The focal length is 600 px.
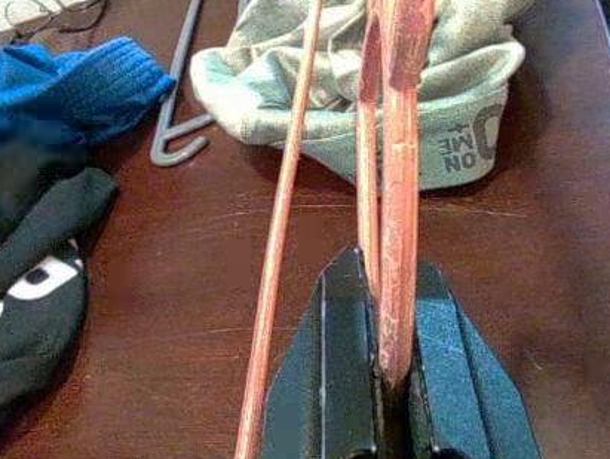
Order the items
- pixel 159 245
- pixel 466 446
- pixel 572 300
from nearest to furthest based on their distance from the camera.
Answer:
pixel 466 446, pixel 572 300, pixel 159 245

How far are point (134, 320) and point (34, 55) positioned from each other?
0.821 ft

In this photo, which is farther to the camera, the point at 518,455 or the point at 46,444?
the point at 46,444

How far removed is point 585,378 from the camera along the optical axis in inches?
7.36

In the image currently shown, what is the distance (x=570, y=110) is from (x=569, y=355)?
0.118 m

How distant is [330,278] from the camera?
0.089 metres

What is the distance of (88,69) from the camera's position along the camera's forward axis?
0.397 meters

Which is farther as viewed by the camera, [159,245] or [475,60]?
[159,245]

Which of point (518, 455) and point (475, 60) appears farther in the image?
point (475, 60)

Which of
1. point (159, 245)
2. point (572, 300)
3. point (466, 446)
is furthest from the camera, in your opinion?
point (159, 245)

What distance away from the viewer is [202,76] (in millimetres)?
329

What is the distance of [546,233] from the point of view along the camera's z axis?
22.5 centimetres

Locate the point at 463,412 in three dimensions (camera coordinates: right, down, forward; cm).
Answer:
(1.8, 2.0, 6.9)

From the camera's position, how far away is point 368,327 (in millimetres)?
80

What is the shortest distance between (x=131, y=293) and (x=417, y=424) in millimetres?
263

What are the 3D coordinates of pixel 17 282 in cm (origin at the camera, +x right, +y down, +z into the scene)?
(-15.1, 2.8, 32.4)

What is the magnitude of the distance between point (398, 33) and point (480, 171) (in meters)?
0.192

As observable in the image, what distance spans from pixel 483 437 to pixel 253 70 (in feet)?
0.882

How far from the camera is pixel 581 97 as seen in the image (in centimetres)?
26.2

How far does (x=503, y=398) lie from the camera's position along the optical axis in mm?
72

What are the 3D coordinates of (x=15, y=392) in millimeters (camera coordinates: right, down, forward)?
(-128, 72, 278)

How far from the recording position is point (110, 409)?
264 millimetres

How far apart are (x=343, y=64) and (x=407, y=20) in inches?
8.03
